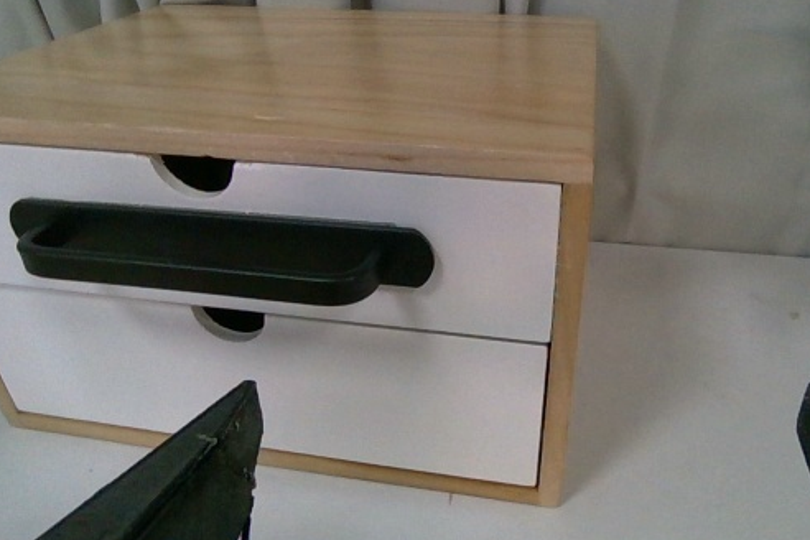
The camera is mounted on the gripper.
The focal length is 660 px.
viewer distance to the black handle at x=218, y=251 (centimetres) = 29
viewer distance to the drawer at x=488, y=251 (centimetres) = 28
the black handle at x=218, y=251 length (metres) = 0.19
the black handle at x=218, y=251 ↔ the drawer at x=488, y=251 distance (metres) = 0.12
